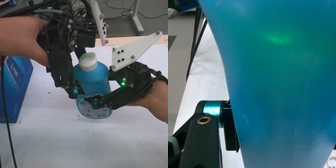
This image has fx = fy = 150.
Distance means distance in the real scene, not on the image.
The direct distance between the spot at pixel [283, 157] and the spot at pixel [206, 85] works out to 10.3 inches.
For the spot at pixel [210, 103] versus the spot at pixel [194, 132], the deeper object is the spot at pixel [210, 103].
A straight line from the spot at pixel [169, 159] to the spot at pixel [173, 44] would be 68.8 inches long.
